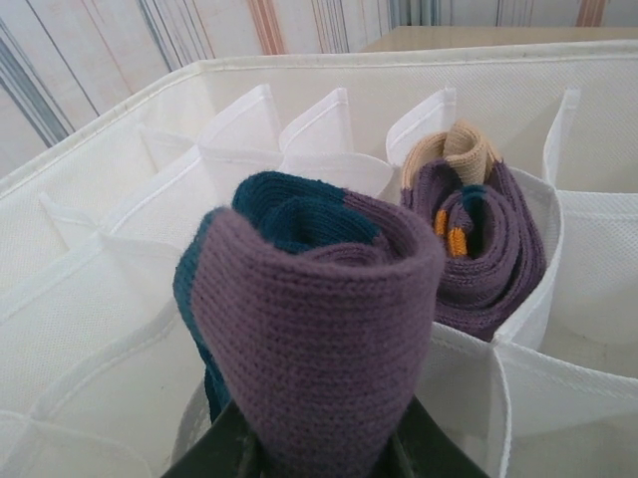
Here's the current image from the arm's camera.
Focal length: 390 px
- The point at [391, 255] and the organizer located at [100, 199]: which of them is farther from the lens?
Options: the organizer located at [100, 199] | the point at [391, 255]
- the organizer located at [100, 199]
- Depth estimate for the point at [134, 124], please.
Options: 26.9 centimeters | 53.2 centimeters
- 26.9 centimeters
- How much extra distance from the camera does the point at [302, 21] have compared with the point at [287, 216]?
Options: 57.6 centimeters | 39.8 centimeters
- 39.8 centimeters
